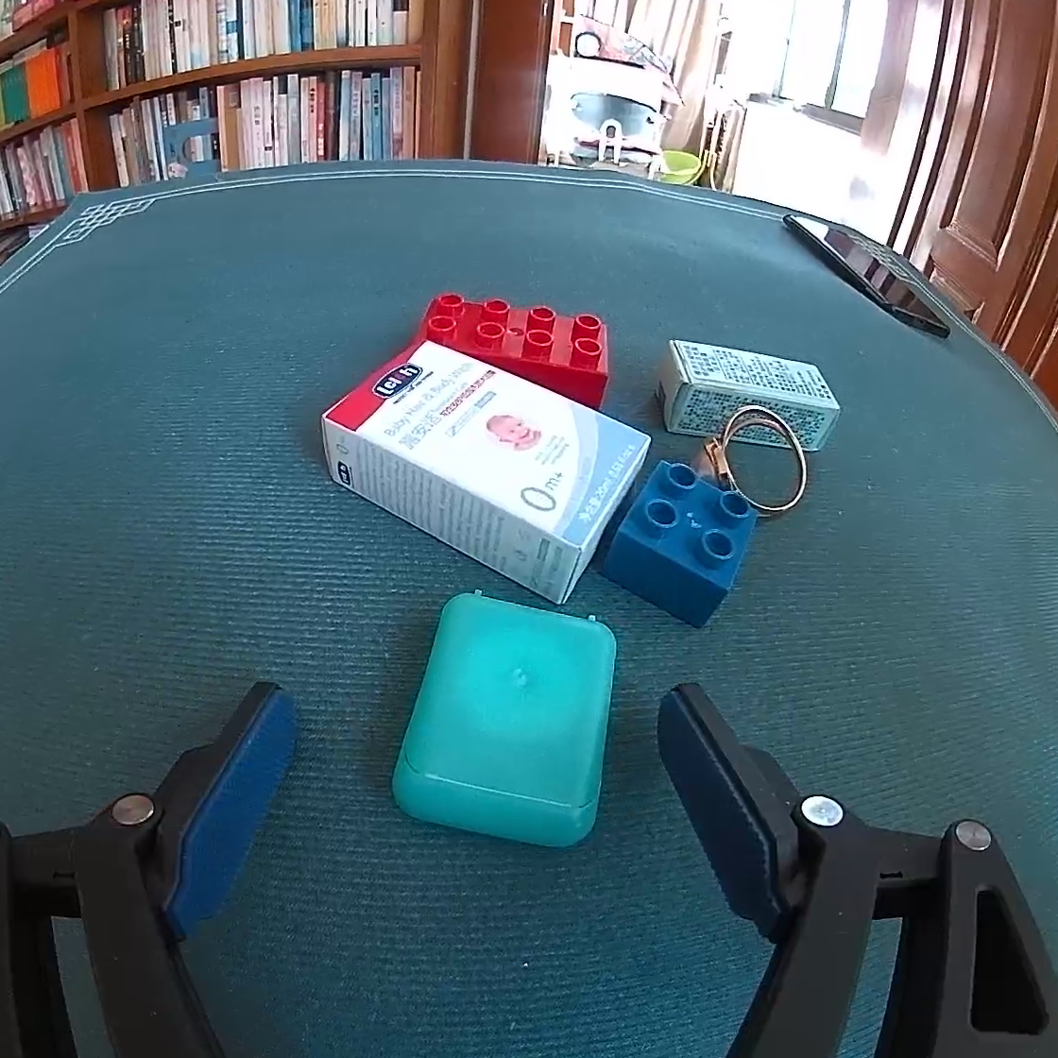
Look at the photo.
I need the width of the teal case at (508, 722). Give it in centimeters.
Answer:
3.8
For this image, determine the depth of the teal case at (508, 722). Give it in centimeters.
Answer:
10.7
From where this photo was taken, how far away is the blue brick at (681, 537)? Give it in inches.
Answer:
5.3
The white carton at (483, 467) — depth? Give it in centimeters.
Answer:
13.5
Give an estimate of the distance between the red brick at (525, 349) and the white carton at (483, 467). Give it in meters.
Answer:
0.061
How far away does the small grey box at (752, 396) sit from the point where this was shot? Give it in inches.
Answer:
6.7
